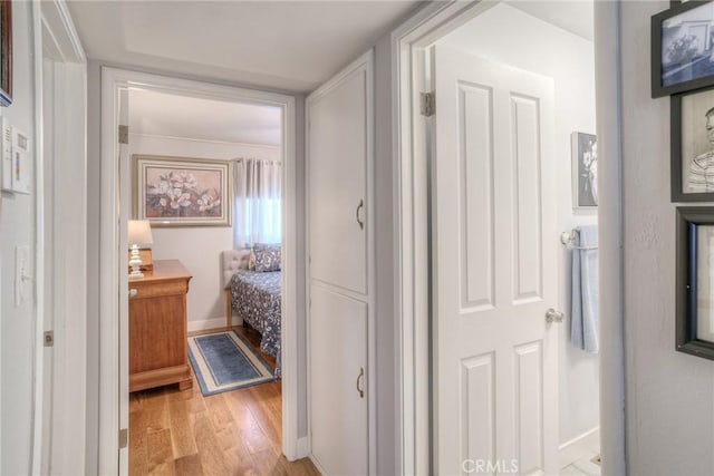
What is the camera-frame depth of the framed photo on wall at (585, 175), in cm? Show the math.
Edge pixels: (583, 132), (584, 208)
True size across the line of sight ≈ 40.0 cm
Size in pixels = √((584 - 583)² + (208 - 132)²) = 76 px
Focal length ≈ 380 px
Depth = focal length × true size / size in pixels = 380 × 40.0 / 76 = 200.0 cm
